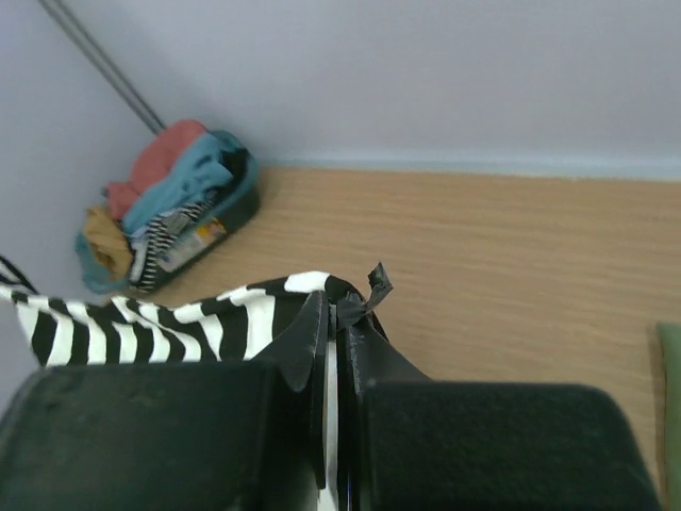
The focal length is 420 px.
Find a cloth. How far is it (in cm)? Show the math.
Position in the image: (154, 162)
Edges: (108, 208), (197, 122)
Size in the image = √((197 - 108)² + (208 - 122)²) = 124 px
Actual size ≈ 23.0 cm
Distance = focal length · actual size / size in the image = 420 · 23.0 / 124 = 77.9 cm
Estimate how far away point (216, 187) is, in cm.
70.5
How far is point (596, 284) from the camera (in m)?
0.50
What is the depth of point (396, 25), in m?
0.53
